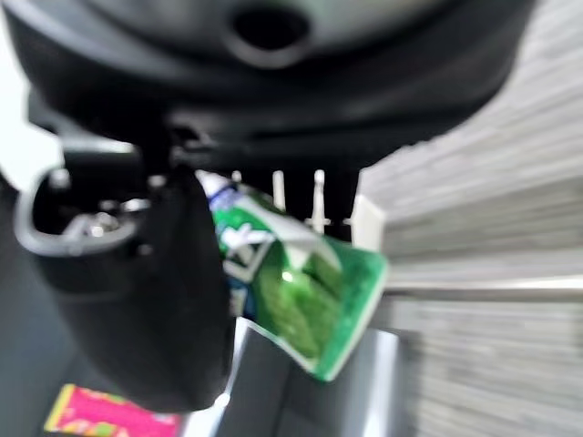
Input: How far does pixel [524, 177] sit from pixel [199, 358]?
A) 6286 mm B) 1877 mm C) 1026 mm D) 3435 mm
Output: C
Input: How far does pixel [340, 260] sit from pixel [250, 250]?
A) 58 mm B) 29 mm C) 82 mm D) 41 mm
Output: B
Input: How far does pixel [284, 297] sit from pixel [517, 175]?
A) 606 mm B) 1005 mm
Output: B
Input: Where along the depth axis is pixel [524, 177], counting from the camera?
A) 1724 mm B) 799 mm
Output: B
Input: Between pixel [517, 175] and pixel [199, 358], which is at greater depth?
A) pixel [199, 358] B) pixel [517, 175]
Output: B
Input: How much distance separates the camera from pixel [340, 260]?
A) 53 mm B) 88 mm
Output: B
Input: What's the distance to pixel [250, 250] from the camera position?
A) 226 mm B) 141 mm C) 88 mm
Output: C
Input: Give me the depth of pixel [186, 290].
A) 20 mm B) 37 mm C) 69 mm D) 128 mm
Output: C
